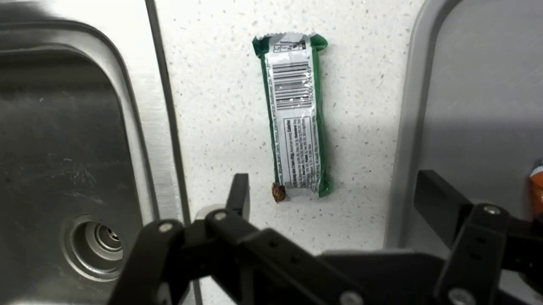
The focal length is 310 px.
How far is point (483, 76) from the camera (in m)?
0.22
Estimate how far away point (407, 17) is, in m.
0.22
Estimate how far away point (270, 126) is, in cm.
23.1
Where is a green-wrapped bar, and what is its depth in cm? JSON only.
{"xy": [295, 118], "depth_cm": 22.1}
